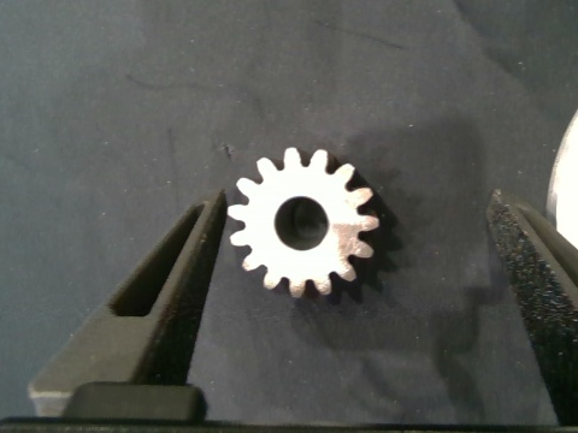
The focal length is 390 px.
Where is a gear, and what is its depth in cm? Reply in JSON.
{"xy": [304, 221], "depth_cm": 13.1}
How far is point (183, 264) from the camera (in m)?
0.09
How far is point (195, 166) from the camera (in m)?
0.13
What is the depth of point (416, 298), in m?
0.13
